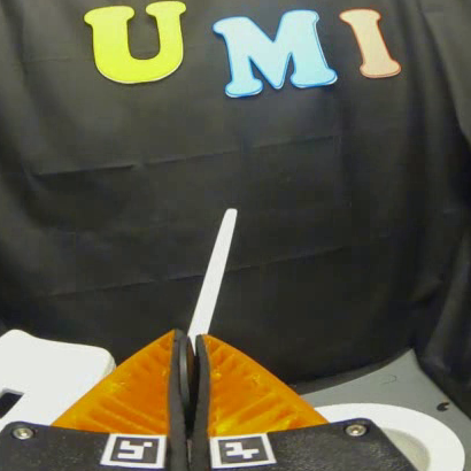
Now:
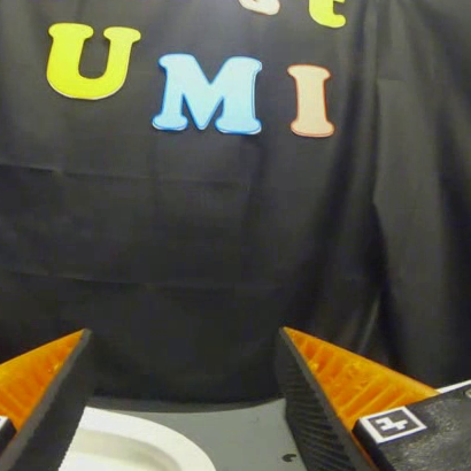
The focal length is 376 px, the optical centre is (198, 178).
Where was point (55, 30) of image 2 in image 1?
[91, 17]
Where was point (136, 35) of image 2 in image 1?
[180, 6]
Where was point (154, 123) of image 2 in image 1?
[228, 92]
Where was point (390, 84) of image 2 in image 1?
[437, 18]
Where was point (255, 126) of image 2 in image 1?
[331, 76]
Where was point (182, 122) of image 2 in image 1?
[256, 85]
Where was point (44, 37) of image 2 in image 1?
[81, 26]
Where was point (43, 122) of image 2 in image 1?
[105, 116]
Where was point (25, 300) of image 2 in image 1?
[133, 313]
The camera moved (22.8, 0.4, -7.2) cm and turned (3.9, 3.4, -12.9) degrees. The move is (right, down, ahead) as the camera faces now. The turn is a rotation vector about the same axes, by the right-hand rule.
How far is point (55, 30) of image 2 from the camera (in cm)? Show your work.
In image 1: (91, 17)
Lens distortion: too large to triangulate
Depth ~ 118.6 cm
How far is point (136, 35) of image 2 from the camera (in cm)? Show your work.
In image 1: (180, 6)
Lens distortion: too large to triangulate
Depth ~ 125.3 cm
